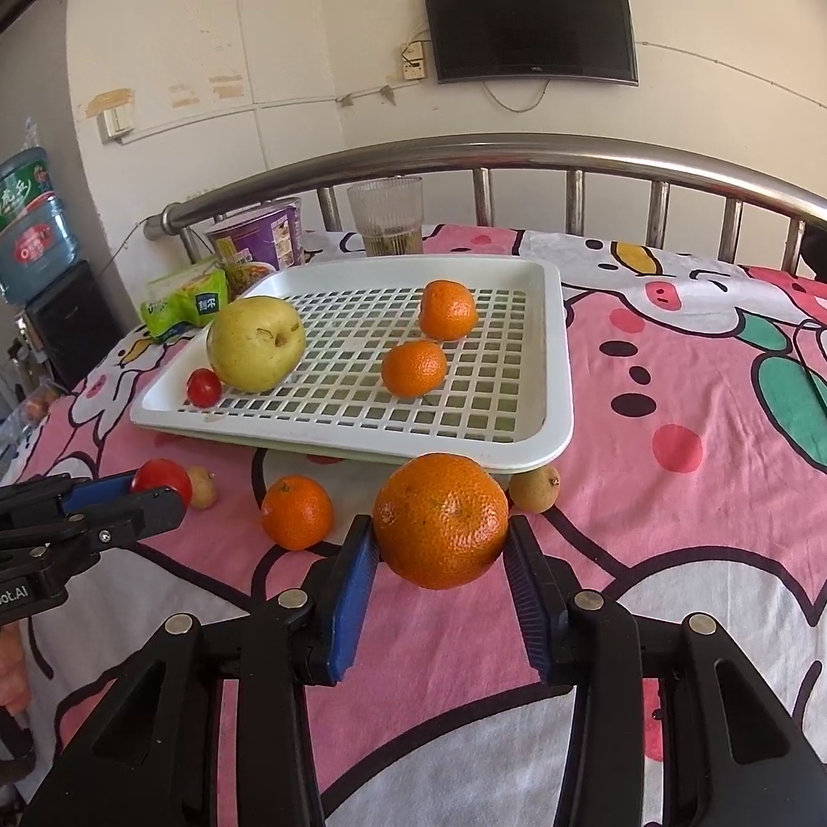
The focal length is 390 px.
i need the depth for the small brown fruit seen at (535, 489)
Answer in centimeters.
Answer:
17.5 centimeters
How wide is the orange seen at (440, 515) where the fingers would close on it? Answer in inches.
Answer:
1.6 inches
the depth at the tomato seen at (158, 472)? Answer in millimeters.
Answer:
142 millimeters
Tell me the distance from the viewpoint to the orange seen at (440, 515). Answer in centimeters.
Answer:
10.4 centimeters
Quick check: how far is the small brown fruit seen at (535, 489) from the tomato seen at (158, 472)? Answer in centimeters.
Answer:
17.4 centimeters
